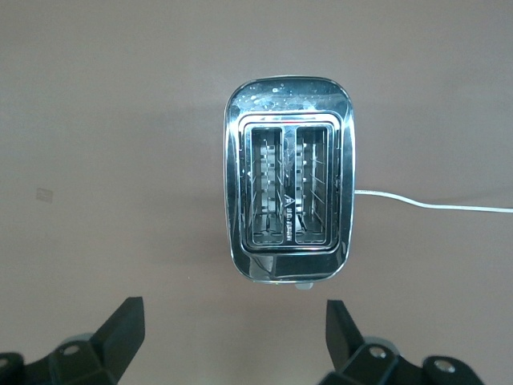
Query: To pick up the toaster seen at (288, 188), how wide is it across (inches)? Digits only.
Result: 6.1
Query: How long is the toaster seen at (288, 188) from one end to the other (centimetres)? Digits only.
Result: 24.7
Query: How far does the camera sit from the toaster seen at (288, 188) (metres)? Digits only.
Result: 0.375
